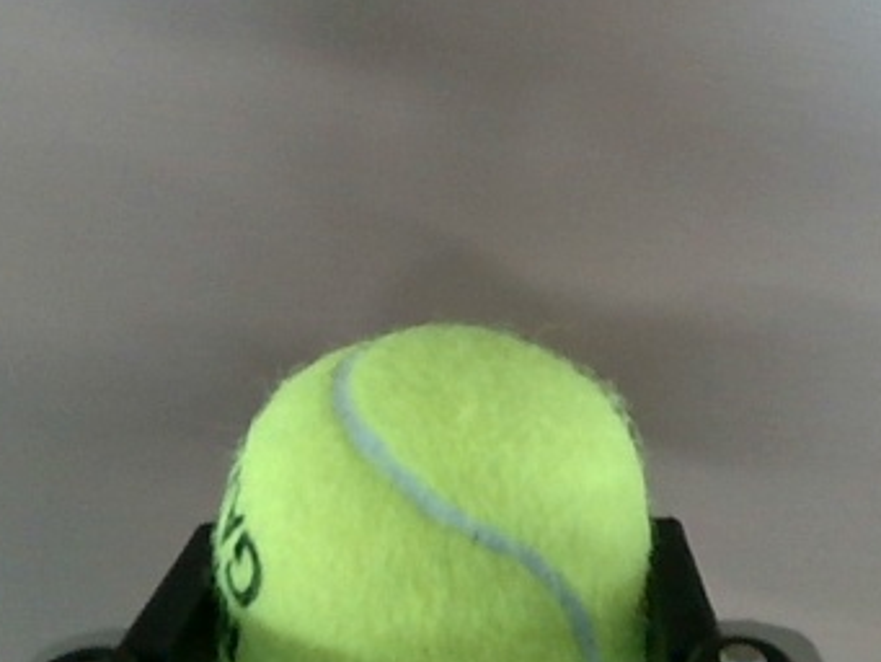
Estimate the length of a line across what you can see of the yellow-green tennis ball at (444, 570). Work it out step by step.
True size ≈ 5.7 cm
Opposite edges: (218, 570), (647, 570)
Size in the image = 647 - 218 = 429 px
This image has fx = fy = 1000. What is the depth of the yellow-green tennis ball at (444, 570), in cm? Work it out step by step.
Distance from the camera = focal length × true size / size in the image = 1000 × 5.7 / 429 = 13.3 cm
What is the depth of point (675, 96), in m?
0.20
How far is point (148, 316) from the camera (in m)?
0.23
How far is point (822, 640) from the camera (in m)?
0.22
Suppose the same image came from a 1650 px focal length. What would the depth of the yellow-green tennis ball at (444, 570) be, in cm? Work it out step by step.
Distance from the camera = focal length × true size / size in the image = 1650 × 5.7 / 429 = 21.9 cm
